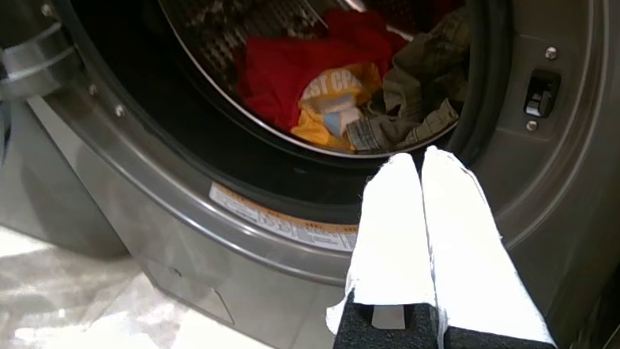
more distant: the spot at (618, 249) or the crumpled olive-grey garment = crumpled olive-grey garment
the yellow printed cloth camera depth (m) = 0.646
